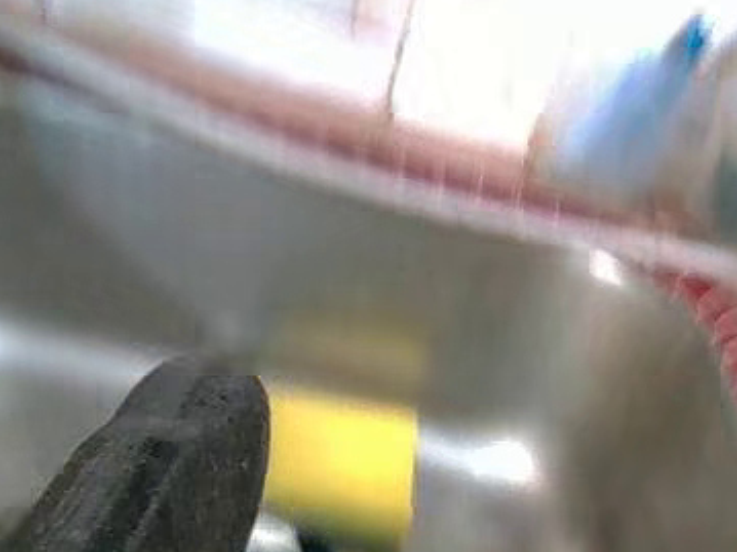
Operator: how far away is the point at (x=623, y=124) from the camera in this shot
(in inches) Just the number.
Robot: 15.1
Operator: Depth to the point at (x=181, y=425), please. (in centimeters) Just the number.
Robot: 7.9
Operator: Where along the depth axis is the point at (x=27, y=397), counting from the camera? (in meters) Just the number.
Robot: 0.427
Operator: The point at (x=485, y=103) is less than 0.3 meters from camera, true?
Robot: no
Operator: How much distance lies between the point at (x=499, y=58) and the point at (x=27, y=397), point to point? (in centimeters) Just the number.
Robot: 29.5
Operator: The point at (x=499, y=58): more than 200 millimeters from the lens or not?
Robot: yes
